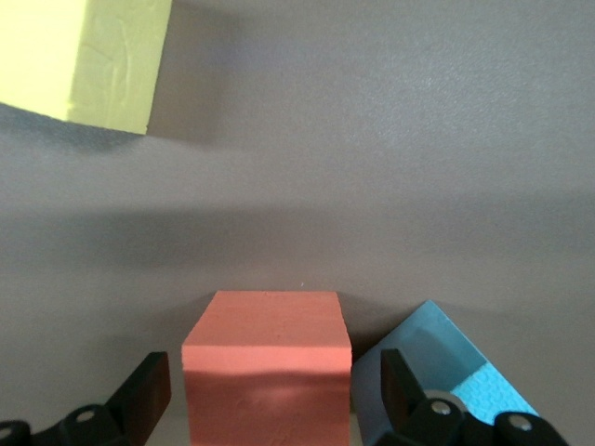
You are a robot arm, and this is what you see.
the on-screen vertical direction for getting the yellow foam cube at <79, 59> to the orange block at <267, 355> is down
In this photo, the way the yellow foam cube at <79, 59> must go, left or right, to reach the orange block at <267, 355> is right.
